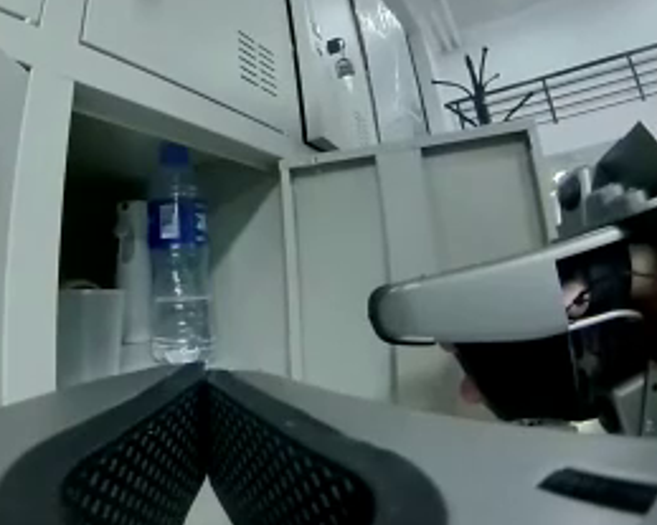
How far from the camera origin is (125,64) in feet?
0.72

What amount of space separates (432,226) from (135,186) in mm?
394

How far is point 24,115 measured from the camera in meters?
0.16

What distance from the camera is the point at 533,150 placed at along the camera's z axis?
1.201ft

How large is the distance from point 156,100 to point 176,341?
0.23 metres

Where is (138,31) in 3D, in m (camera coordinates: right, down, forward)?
(-0.138, -0.174, 0.228)

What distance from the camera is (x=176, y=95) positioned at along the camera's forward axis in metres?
0.26

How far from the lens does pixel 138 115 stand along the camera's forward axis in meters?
0.24

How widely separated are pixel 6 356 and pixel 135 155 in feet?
0.99

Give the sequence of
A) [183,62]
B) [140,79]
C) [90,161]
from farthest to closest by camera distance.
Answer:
1. [90,161]
2. [183,62]
3. [140,79]

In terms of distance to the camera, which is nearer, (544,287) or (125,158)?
(544,287)

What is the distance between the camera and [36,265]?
0.17 metres

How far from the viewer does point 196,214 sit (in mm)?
369

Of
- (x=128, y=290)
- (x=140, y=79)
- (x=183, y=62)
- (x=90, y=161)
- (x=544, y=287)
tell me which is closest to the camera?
(x=544, y=287)

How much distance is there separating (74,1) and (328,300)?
1.154 feet

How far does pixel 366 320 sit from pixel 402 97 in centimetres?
71.8

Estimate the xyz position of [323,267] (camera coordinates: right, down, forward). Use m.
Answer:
(-0.005, 0.005, 0.407)

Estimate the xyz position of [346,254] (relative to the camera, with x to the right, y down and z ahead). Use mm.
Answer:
(18, -7, 401)

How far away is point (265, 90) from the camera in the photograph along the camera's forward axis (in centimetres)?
38.5

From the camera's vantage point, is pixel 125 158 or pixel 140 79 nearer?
pixel 140 79

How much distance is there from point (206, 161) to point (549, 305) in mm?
433

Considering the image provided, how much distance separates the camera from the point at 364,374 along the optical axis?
39.6cm

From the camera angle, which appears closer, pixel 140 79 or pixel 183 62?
pixel 140 79
